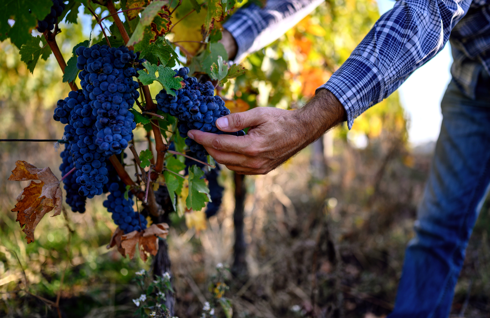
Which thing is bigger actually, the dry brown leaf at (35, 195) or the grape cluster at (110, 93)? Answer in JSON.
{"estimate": "grape cluster"}
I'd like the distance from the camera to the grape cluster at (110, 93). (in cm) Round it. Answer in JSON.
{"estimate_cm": 46}
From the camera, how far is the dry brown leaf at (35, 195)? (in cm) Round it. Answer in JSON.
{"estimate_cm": 51}
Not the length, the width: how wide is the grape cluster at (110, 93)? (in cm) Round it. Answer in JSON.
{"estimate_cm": 7}
